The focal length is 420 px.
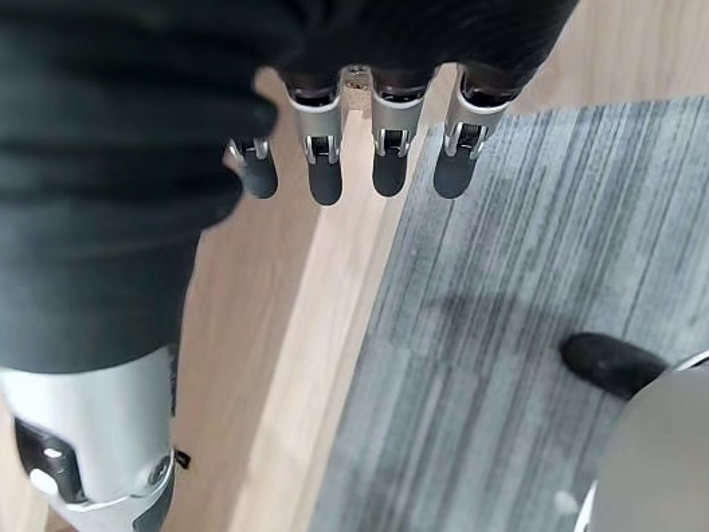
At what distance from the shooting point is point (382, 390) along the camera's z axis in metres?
0.665

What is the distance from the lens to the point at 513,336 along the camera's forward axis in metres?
0.603

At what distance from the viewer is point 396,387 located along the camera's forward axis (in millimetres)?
657

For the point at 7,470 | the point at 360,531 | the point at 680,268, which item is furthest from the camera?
the point at 360,531

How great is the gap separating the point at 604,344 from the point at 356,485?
0.408m

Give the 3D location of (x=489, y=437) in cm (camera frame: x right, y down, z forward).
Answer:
(18.5, 23.7, 59.3)

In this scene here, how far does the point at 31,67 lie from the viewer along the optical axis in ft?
0.117

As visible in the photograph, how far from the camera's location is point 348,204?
66.8 centimetres

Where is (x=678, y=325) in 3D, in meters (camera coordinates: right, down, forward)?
(0.381, 0.072, 0.536)

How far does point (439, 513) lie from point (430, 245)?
394 millimetres

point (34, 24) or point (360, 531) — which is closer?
point (34, 24)

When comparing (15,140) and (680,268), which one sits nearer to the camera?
(15,140)

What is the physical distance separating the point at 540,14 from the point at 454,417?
1.999 feet

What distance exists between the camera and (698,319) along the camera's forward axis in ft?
1.739

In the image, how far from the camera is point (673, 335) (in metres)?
0.537

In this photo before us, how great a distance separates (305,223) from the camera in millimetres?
693

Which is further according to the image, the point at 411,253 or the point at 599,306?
the point at 411,253

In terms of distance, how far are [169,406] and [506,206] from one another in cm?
63.5

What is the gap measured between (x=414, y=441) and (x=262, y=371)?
0.263 metres

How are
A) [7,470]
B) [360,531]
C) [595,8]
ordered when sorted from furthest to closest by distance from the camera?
[360,531], [595,8], [7,470]

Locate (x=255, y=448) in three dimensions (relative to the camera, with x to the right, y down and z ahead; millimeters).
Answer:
(-162, 301, 667)

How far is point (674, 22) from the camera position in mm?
403

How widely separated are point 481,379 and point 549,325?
0.116 m
